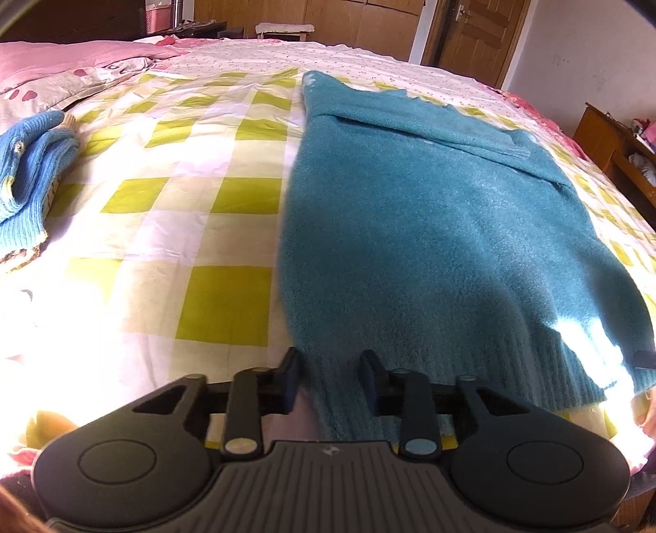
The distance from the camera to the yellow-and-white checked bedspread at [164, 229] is 20.9 centimeters.
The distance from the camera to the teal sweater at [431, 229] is 23.1 centimeters.
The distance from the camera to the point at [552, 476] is 4.1 centimeters.
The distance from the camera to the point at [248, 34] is 155.3 centimeters.
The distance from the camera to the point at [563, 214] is 32.3 centimeters.
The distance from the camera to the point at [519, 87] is 214.8 centimeters.
